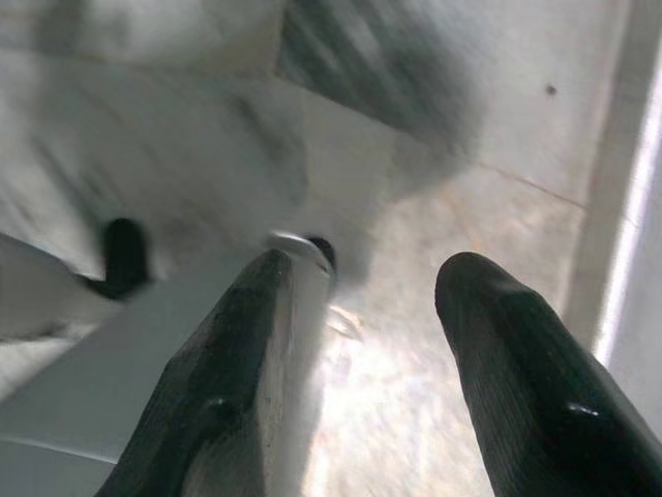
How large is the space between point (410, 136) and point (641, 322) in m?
0.37

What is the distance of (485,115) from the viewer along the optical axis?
604mm

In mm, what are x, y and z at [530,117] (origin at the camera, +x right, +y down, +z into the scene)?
(288, -183, 604)

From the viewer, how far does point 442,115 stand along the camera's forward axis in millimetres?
604

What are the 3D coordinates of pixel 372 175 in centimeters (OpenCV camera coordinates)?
(6.1, -9.9, 60.7)

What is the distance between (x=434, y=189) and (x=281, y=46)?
0.991ft

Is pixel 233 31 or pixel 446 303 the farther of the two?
pixel 233 31

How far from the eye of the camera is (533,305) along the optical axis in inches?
2.78

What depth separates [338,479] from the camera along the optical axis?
62.8cm

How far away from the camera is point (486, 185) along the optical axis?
1.993 ft

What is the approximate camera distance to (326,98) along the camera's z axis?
603 millimetres

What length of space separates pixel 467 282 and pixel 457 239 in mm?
548

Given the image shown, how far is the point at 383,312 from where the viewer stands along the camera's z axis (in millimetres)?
615

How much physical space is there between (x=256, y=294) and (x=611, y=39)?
73.5cm

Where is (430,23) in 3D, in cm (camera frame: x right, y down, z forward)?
(14.4, -31.7, 59.9)

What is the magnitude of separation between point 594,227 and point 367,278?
0.32m

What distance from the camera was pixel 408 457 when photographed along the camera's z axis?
627mm

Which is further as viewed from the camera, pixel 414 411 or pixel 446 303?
pixel 414 411

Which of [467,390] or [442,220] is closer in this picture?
[467,390]

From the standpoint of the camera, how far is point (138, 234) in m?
0.61

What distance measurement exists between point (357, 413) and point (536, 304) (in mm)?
603
